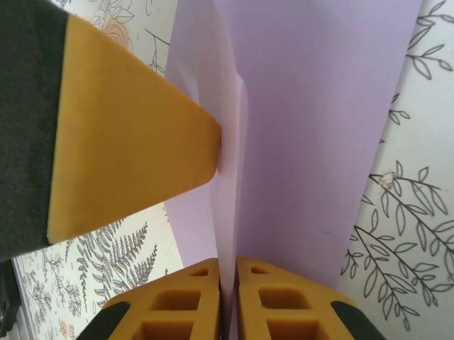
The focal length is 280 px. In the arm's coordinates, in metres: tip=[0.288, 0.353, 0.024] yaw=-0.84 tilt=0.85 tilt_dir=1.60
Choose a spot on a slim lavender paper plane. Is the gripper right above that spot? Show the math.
Slim lavender paper plane: at (317, 64)
Spot straight below the gripper: (245, 265)
Gap right in the picture ≈ 0.029 m
Gap up in the picture ≈ 0.064 m
Picture right, in the arm's axes = (cos(yaw), sin(yaw)) = (cos(-0.84), sin(-0.84)) = (0.667, -0.745)
Picture up, in the arm's axes = (-sin(yaw), cos(yaw)) = (0.745, 0.667)
Move = gap right × picture right + gap up × picture up = 0.029 × (0.667, -0.745) + 0.064 × (0.745, 0.667) = (0.067, 0.021) m
New position = tip + move = (0.288, 0.353) + (0.067, 0.021) = (0.355, 0.374) m
Length of the move = √(0.067² + 0.021²) = 0.070 m
Lined up (within 0.02 m)? 0.070 ≥ 0.02, so no
